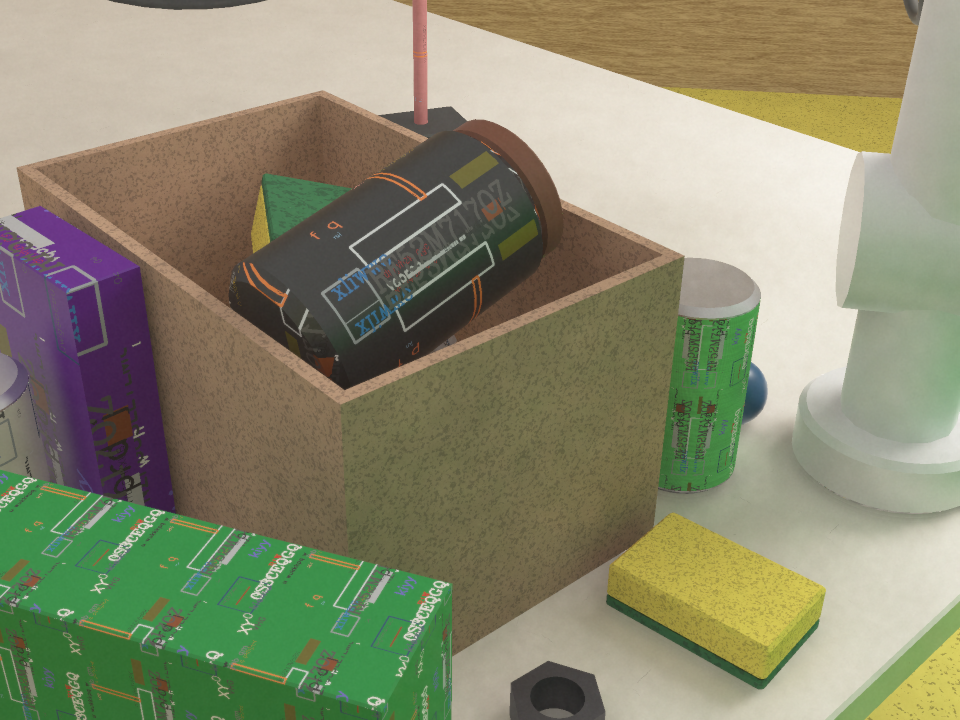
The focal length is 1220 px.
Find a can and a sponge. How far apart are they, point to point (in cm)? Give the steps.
Can: pixel (708, 375), depth: about 65.3 cm
Sponge: pixel (716, 598), depth: about 58.7 cm
Difference in the image plane: about 10.7 cm
Depth difference = 65.3 - 58.7 = 6.6 cm
Straight-line distance = sqrt(difference in the image plane^2 + depth difference^2) = sqrt(10.7^2 + 6.6^2) = 12.6 cm
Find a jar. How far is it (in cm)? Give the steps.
Pixel: (404, 255)
Edges: (279, 343), (545, 169)
Span in pixels = sqrt((545 - 279)^2 + (343 - 169)^2) = 318 px
Actual span: about 14.8 cm
Distance = focal length * actual span / span in pixels = 1220 * 14.8 / 318 = 56.8 cm
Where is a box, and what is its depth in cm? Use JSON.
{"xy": [84, 358], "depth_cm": 56.2}
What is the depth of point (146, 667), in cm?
38.0
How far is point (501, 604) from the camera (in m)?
0.598
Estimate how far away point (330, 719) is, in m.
0.363
